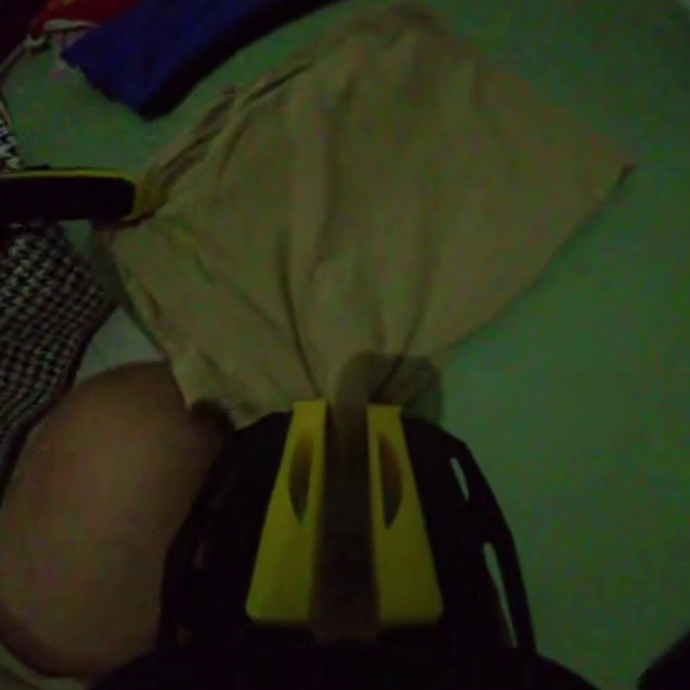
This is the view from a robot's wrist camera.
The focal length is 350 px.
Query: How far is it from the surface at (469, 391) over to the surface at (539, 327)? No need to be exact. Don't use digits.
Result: Six centimetres
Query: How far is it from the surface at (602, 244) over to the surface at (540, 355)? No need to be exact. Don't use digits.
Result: Ten centimetres
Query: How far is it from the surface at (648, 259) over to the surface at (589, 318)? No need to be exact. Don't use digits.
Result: Eight centimetres
